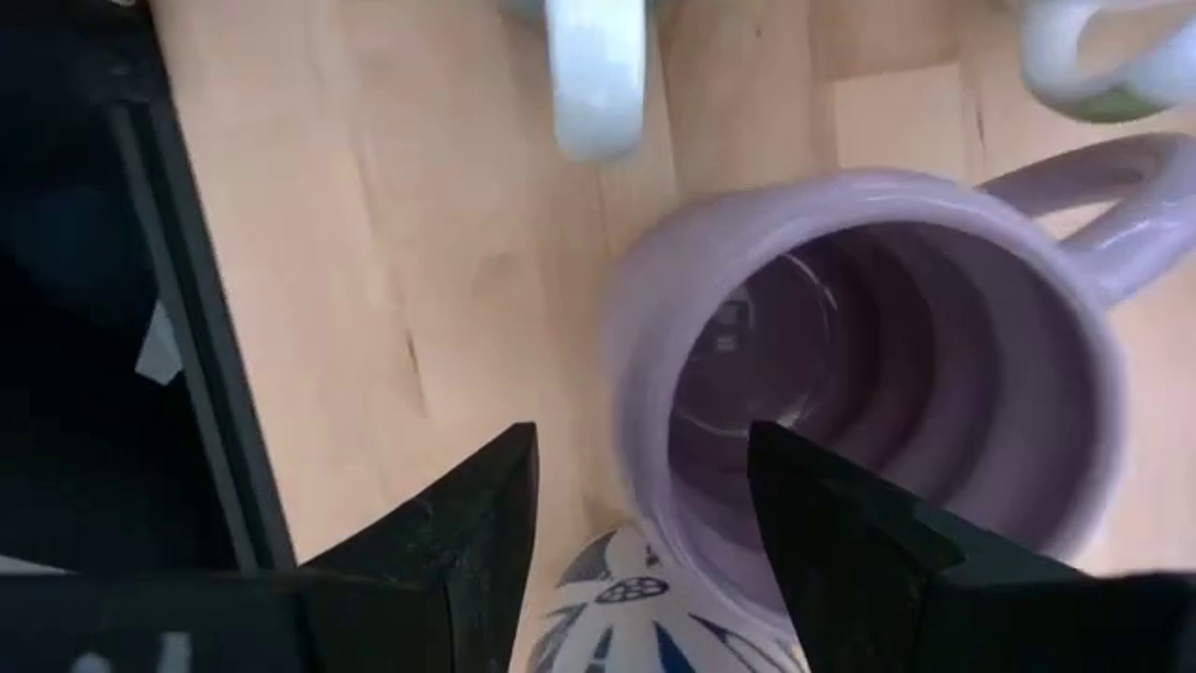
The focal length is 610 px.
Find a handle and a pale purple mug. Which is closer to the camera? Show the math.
Handle: pixel (600, 30), depth ≈ 8.8 cm
Pale purple mug: pixel (856, 305), depth ≈ 17.8 cm
Depths: 8.8 < 17.8
Closer to the camera: handle
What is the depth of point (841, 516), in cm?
7.4
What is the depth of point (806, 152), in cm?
18.8
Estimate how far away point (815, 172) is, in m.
0.19
